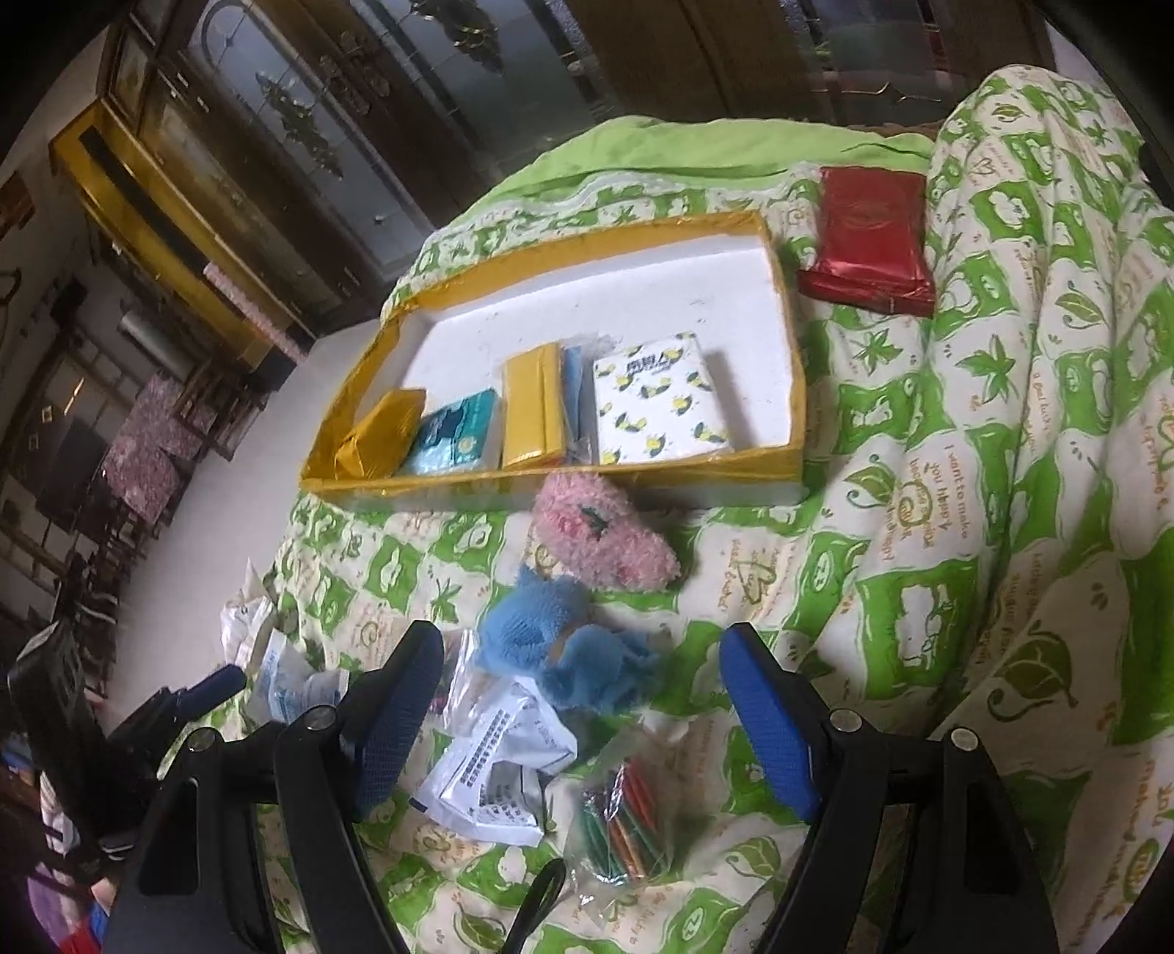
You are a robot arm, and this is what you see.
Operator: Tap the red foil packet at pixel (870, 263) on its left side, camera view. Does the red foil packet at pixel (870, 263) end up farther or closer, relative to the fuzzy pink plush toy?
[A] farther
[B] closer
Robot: A
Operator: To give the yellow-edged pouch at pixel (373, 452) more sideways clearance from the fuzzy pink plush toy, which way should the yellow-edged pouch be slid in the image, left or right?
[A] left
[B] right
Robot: A
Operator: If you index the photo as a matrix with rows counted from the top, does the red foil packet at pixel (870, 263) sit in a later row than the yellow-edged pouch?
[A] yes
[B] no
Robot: B
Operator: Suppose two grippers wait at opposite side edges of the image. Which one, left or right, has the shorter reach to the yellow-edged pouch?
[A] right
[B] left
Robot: B
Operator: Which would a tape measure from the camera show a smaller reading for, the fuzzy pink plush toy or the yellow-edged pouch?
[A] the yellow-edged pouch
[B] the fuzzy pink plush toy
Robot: B
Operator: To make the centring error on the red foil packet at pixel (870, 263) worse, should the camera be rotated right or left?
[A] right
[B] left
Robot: B
